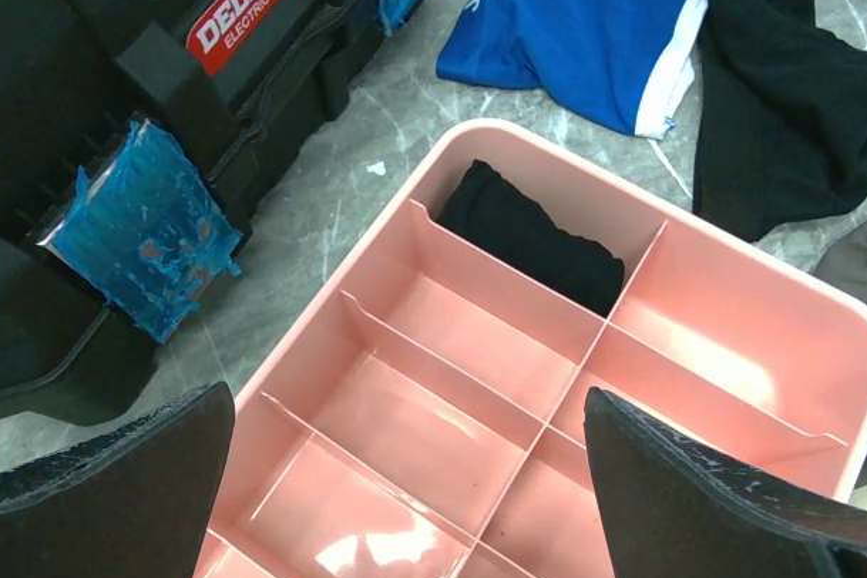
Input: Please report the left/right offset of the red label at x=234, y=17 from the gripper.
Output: 8.3 cm left, roughly.
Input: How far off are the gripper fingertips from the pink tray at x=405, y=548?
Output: roughly 19.6 cm
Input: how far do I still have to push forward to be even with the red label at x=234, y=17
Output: Roughly 19.5 cm ahead of the tips.
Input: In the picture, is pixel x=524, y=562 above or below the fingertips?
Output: Pixel x=524, y=562 appears below the fingertips in the picture.
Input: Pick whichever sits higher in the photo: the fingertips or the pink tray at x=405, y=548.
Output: In the photo, the fingertips appear higher than the pink tray at x=405, y=548.
